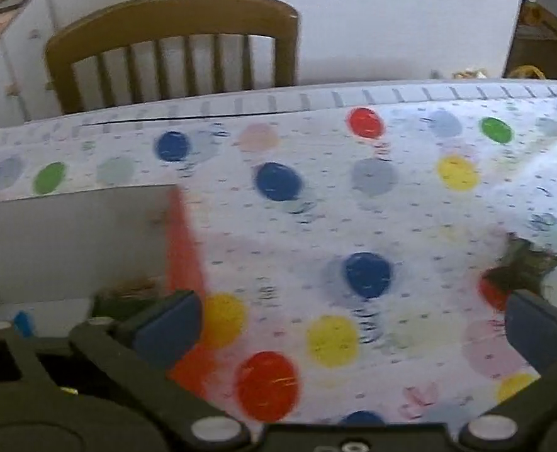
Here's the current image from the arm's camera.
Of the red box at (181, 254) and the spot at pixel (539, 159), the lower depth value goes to the red box at (181, 254).
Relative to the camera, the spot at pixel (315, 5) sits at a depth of 42.4 inches.
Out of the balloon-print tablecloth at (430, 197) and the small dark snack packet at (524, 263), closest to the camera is the small dark snack packet.
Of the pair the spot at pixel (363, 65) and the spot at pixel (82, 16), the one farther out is the spot at pixel (363, 65).
